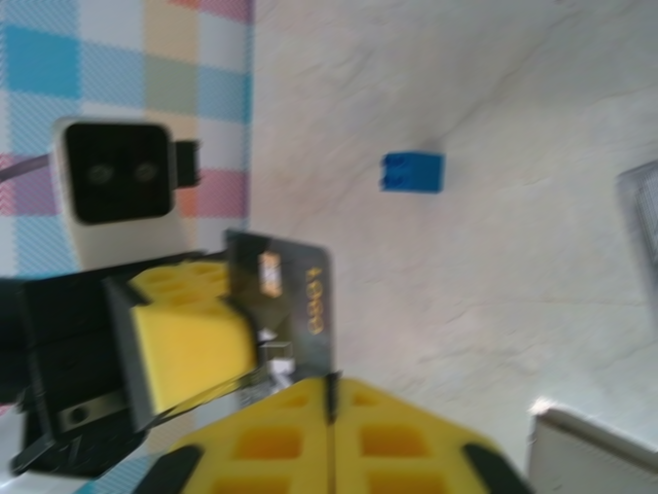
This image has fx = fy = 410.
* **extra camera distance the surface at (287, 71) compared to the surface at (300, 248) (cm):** 47.1
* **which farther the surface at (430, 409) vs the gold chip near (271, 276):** surface at (430, 409)
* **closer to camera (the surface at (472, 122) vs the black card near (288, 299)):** black card near (288, 299)
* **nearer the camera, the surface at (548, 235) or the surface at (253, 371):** surface at (253, 371)
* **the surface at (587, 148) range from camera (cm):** 24.5
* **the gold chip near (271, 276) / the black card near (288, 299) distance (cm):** 0.9
